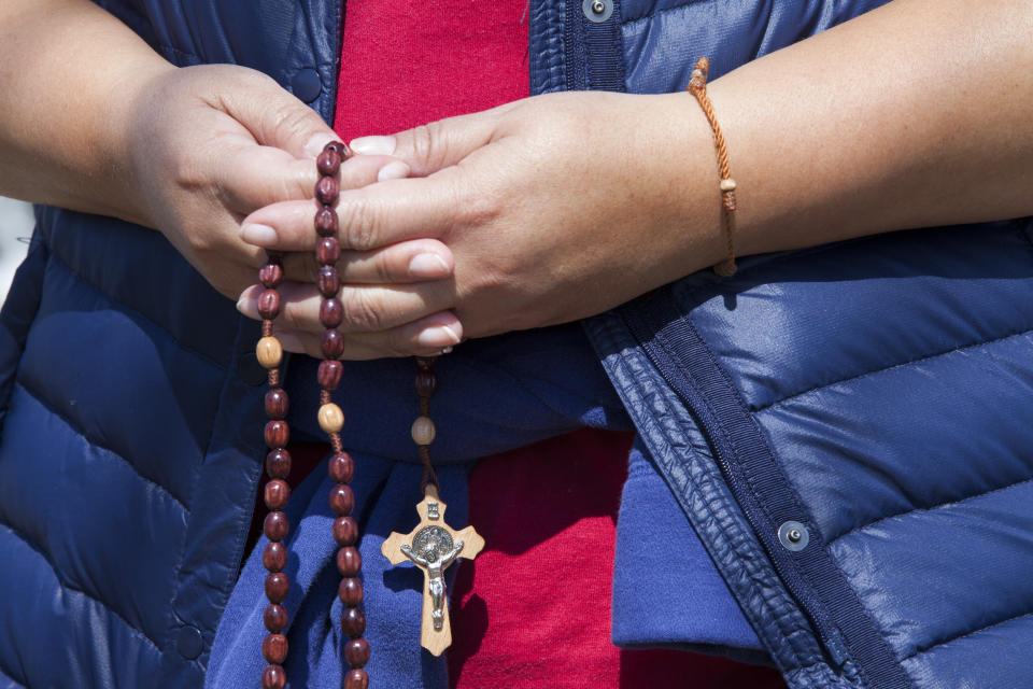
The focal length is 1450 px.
Q1. What distance separates the wooden cross pendant at (x=434, y=563) from the camera?
A1. About 42.1 cm

Q2. Tell me the width of the wooden cross pendant at (x=434, y=563) in the real world.
A2. About 2.5 cm

Q3. What does the silver corpus figure on crucifix at (x=434, y=563) measure lengthwise?
A3. About 3.0 cm

Q4. Can you estimate how long the wooden cross pendant at (x=434, y=563) is?
A4. About 4.9 cm

